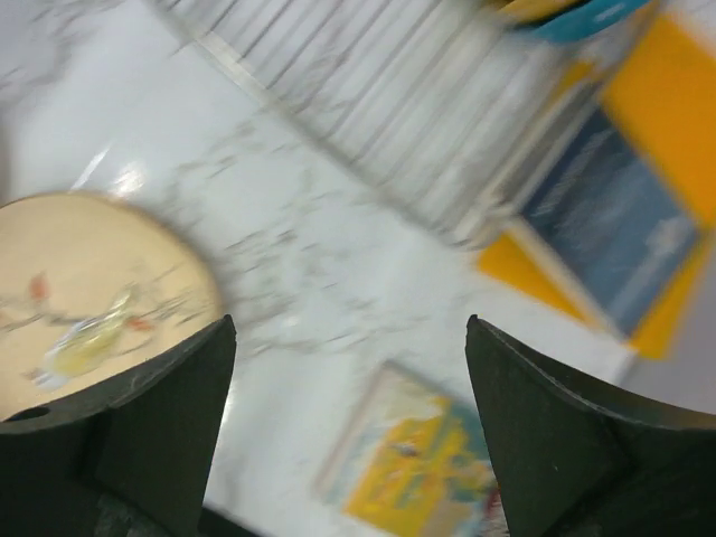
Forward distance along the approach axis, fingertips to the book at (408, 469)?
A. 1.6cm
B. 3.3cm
B
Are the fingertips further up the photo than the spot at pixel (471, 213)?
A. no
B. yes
A
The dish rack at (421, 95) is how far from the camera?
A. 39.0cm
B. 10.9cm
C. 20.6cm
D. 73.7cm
A
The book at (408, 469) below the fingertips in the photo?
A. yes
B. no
A
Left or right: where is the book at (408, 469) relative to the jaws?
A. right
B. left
A
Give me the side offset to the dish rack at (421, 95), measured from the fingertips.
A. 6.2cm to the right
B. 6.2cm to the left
A
